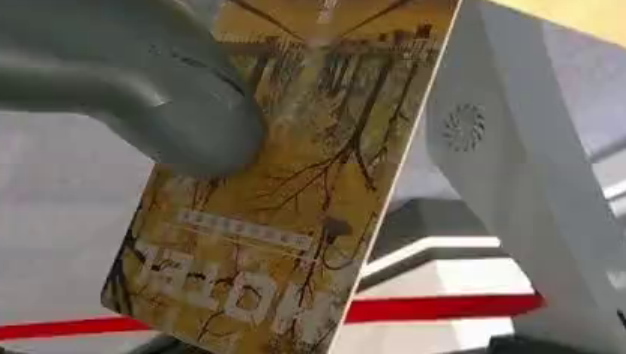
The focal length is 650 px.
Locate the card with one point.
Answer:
(302, 150)

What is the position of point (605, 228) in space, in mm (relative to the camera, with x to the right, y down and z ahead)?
(496, 90, 1148)

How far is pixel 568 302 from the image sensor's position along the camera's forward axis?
1046mm

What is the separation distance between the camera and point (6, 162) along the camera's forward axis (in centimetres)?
200.2

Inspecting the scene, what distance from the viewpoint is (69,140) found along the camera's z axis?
78.27 inches

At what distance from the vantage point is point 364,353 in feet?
10.52

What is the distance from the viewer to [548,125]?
121.7cm

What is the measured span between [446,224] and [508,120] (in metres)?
1.74

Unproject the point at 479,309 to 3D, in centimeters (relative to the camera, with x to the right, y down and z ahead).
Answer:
(27.4, 22.2, 109.6)

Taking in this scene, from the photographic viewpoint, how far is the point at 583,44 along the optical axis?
2248mm

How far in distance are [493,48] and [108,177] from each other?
1511mm

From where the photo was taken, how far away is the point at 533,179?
3.650 ft

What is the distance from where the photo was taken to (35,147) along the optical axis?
197.9cm

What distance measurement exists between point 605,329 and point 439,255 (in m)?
1.98
